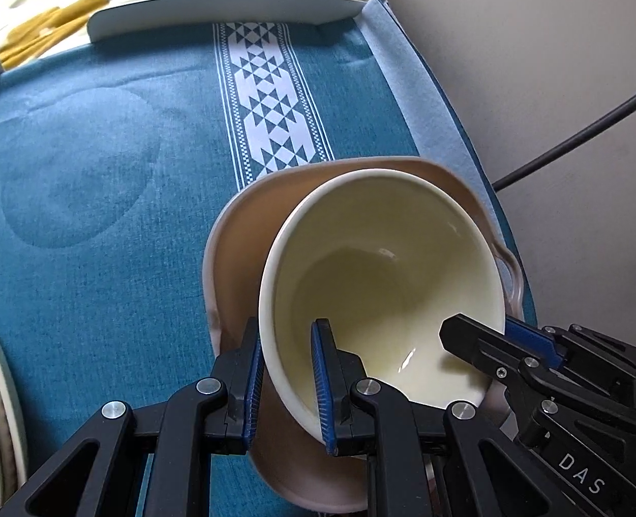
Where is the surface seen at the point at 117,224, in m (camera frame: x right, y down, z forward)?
(-0.109, -0.018, 0.143)

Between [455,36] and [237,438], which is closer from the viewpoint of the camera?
[237,438]

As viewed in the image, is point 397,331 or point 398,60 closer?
point 397,331

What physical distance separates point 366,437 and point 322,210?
0.074 meters

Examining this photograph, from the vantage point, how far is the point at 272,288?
8.5 centimetres

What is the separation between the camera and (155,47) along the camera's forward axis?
0.561ft

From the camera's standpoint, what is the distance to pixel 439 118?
7.19 inches

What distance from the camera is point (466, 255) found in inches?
4.96

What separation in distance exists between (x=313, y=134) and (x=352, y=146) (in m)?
0.027

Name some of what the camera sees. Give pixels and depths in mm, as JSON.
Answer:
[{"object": "cream bowl", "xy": [383, 288], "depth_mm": 144}]

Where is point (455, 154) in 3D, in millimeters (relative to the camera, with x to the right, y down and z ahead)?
(91, -66, 180)

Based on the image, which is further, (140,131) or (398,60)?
(398,60)

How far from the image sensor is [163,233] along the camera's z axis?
151mm

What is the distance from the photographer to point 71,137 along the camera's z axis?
0.463ft

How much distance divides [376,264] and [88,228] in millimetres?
155

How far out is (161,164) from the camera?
15.8 cm

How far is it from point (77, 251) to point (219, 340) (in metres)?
0.112

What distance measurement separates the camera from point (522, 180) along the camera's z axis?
0.491 meters
